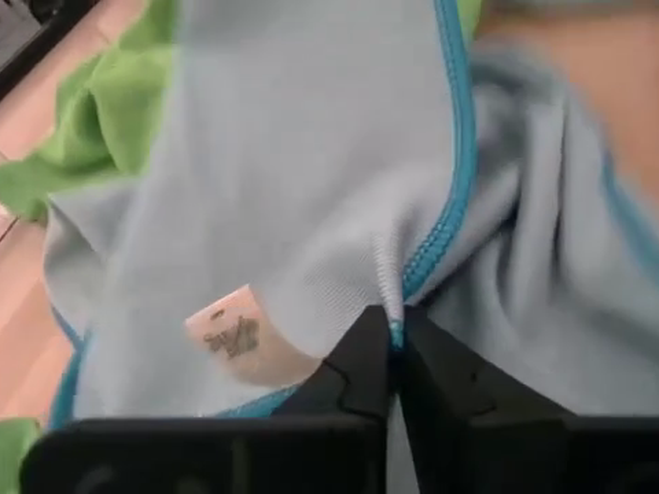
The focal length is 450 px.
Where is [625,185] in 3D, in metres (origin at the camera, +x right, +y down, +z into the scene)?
(0.103, -0.021, 0.149)

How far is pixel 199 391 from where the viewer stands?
157mm

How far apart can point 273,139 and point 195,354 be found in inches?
3.48

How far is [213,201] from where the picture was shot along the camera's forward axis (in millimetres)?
186

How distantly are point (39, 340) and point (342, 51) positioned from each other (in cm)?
22.1

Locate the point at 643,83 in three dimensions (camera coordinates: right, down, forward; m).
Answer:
(0.140, -0.073, 0.191)

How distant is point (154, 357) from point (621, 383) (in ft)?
0.51

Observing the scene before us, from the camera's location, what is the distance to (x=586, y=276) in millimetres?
133

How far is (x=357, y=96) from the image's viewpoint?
0.544ft

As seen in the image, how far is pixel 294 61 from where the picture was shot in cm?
18.3

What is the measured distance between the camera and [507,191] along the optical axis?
0.15 metres

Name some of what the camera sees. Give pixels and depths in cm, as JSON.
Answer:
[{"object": "small white tag", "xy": [235, 334], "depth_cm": 14.1}]

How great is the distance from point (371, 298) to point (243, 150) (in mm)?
94

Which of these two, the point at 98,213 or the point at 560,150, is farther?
the point at 98,213

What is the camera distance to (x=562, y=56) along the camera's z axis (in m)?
0.22

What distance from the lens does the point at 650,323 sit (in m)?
0.12

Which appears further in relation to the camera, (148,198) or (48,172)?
(48,172)
